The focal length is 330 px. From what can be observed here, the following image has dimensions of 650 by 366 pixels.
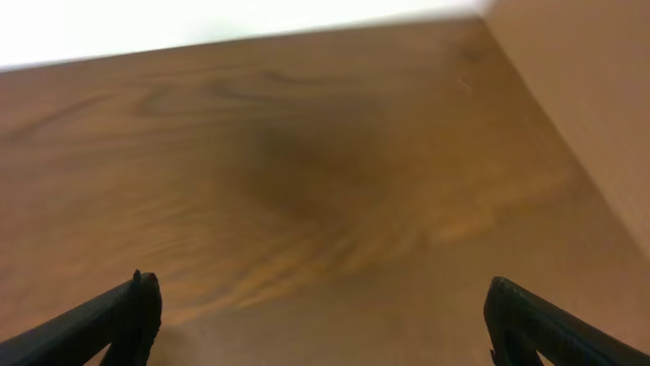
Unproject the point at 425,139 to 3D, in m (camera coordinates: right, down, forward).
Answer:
(0.140, -0.057, 0.447)

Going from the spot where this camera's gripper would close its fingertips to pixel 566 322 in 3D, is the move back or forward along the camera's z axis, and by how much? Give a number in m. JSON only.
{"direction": "back", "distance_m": 0.028}

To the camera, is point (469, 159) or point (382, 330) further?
point (469, 159)

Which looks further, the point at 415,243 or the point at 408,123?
the point at 408,123

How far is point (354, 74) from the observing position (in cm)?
47.7

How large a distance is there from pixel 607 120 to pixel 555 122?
0.215 feet

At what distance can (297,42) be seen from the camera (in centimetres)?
48.8

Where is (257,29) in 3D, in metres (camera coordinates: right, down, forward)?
(-0.094, -0.220, 0.476)

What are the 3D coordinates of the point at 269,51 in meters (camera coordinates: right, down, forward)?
(-0.075, -0.187, 0.473)

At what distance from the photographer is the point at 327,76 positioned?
0.47m

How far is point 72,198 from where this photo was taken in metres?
0.35

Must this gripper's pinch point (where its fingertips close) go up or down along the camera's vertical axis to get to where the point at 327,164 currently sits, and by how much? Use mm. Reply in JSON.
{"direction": "up", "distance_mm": 56}

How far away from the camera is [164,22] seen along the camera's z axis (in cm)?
43.0

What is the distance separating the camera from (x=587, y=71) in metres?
0.45

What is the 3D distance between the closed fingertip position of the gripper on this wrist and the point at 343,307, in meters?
0.27

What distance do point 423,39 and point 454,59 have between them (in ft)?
0.20

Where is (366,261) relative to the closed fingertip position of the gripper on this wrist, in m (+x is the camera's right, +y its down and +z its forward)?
(0.049, 0.054, 0.270)

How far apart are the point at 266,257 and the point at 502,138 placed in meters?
0.36

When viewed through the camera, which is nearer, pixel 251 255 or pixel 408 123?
pixel 251 255

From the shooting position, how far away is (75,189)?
352mm

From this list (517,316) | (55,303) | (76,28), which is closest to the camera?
(517,316)

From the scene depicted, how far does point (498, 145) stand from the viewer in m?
0.46

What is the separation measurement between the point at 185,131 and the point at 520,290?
0.39 m

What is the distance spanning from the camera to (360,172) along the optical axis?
41.1cm

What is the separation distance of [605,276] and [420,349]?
26.0 centimetres

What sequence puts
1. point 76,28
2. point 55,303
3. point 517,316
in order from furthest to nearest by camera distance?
point 76,28 → point 55,303 → point 517,316

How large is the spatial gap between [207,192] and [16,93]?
262 millimetres
